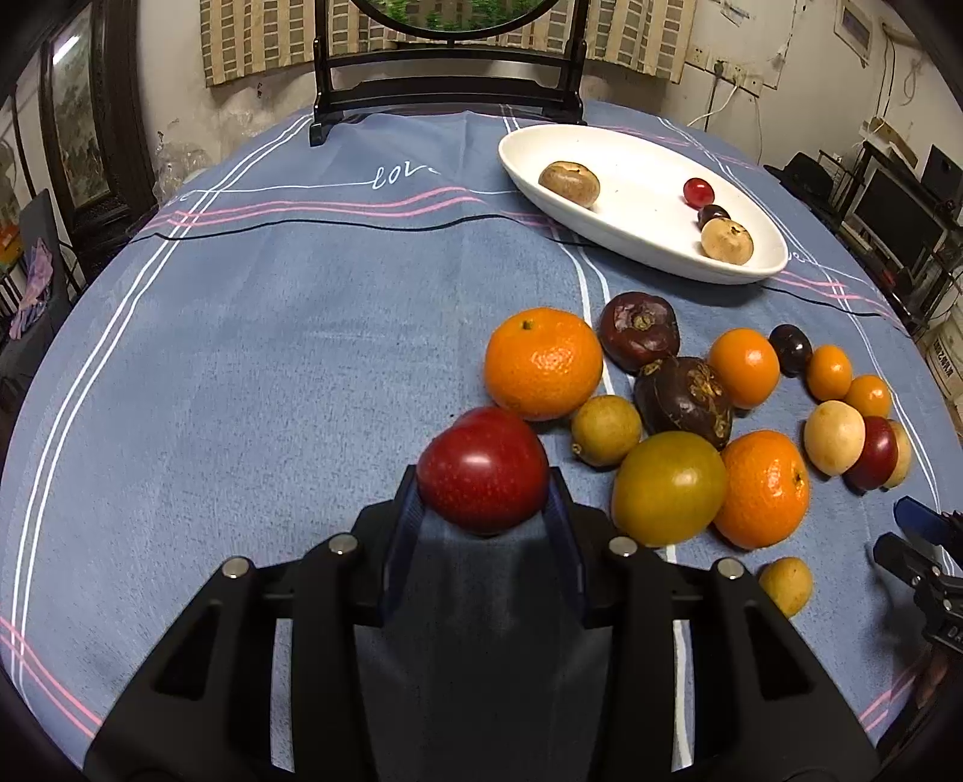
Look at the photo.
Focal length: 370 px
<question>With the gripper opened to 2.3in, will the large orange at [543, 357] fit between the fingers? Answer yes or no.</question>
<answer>yes</answer>
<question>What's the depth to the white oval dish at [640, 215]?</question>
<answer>approximately 10.0in</answer>
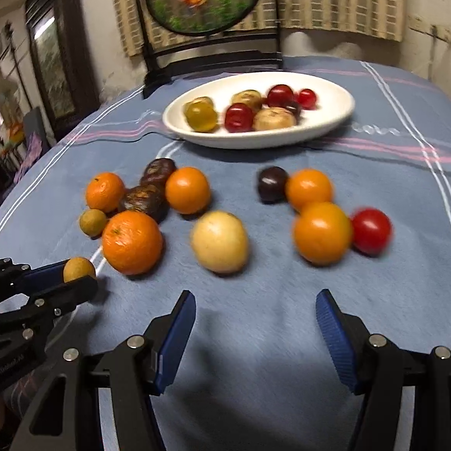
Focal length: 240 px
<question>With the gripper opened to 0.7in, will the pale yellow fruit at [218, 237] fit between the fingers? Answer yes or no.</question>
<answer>no</answer>
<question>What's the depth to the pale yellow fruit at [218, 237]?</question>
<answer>approximately 5.4in</answer>
